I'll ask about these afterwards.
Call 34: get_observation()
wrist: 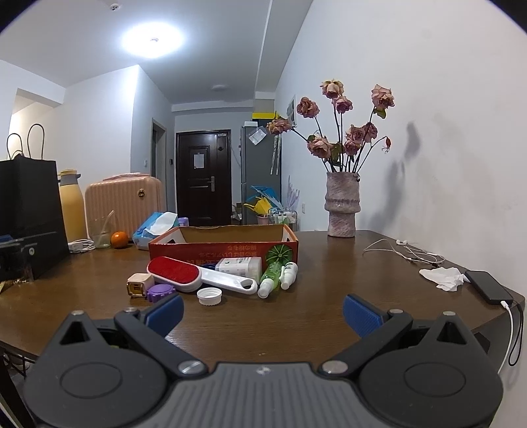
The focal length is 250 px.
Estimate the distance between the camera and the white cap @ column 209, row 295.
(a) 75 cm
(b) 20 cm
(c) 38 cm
(c) 38 cm
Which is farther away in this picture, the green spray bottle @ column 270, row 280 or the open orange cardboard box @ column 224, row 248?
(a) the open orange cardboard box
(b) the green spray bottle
(a) the open orange cardboard box
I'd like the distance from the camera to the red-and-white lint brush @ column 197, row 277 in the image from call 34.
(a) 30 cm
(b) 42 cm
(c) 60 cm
(b) 42 cm
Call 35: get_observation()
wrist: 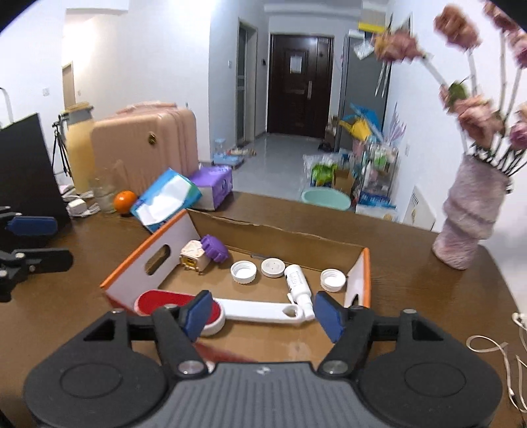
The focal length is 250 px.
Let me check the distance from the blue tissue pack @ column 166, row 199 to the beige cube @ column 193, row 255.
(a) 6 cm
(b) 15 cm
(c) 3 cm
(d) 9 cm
(b) 15 cm
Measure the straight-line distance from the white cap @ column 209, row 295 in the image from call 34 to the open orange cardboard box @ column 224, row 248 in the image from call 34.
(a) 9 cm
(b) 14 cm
(b) 14 cm
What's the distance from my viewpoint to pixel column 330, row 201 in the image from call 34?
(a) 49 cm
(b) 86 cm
(b) 86 cm
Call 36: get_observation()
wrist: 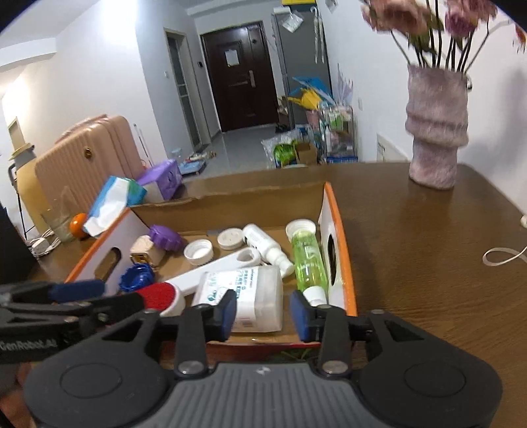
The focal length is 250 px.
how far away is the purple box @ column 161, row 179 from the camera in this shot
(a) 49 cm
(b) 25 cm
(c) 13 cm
(a) 49 cm
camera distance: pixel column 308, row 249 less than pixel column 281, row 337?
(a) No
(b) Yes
(a) No
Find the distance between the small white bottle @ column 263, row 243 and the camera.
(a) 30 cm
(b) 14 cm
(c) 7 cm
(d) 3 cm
(a) 30 cm
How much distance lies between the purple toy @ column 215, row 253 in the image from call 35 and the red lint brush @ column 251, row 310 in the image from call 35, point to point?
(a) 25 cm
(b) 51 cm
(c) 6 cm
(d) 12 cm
(d) 12 cm
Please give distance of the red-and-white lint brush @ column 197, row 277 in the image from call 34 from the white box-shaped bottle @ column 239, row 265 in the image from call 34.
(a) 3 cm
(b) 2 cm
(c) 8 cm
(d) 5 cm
(c) 8 cm
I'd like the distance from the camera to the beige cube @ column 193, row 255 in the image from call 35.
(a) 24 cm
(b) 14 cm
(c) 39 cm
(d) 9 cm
(c) 39 cm
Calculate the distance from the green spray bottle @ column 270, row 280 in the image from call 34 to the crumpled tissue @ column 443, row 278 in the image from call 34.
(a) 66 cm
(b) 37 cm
(b) 37 cm
